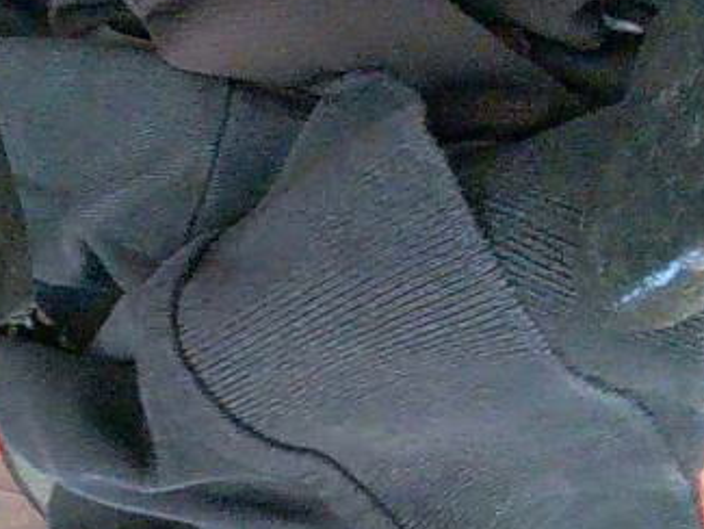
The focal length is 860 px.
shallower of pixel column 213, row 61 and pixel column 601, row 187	Pixel column 601, row 187.
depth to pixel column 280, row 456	147 mm.
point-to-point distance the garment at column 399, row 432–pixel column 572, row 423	27 mm.
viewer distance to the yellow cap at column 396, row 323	Not in the image.
